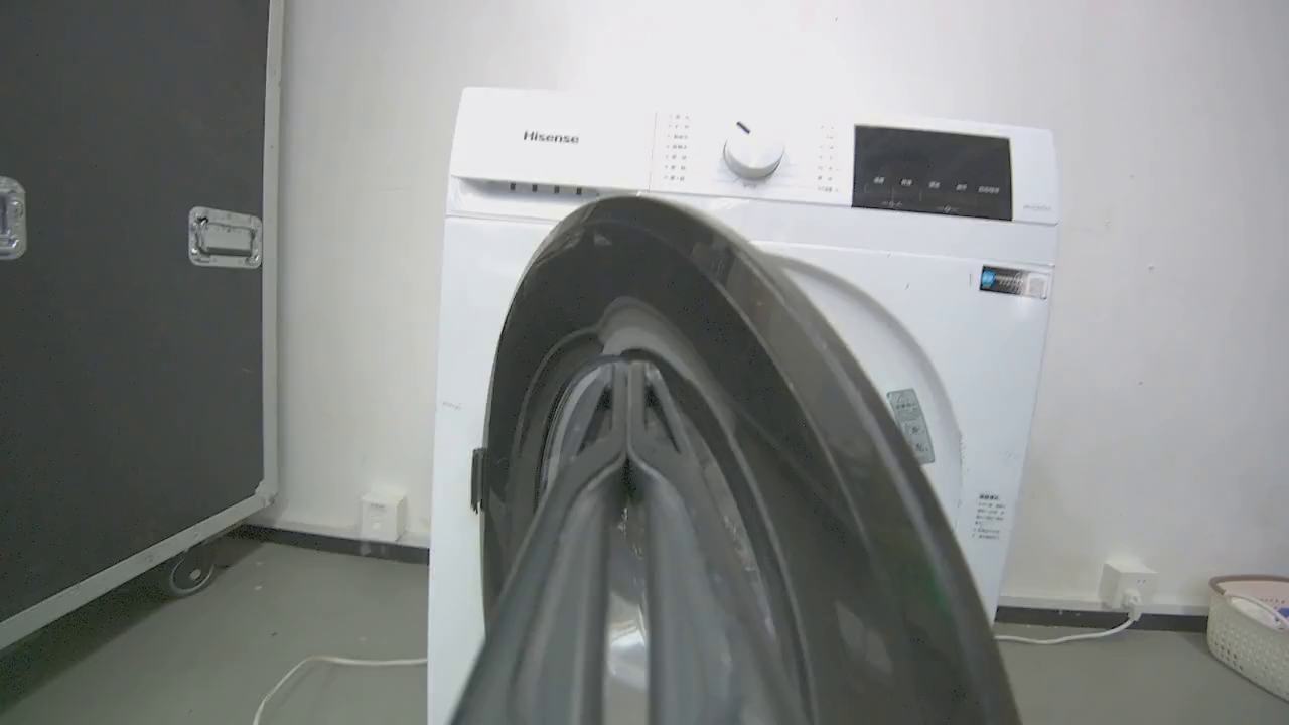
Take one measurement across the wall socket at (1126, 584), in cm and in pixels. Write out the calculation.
Real size ≈ 11.0 cm
Edges: (1101, 580), (1154, 589)
Apparent size = √((1154 − 1101)² + (589 − 580)²) = 54 px
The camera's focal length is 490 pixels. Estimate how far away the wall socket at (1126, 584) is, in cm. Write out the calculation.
Depth = focal length × real size / apparent size = 490 × 11.0 / 54 = 99.8 cm
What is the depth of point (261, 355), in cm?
101.5
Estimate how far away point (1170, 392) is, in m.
0.970
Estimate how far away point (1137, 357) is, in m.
0.966
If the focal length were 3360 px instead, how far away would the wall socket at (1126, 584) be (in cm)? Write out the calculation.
Depth = focal length × real size / apparent size = 3360 × 11.0 / 54 = 684.4 cm
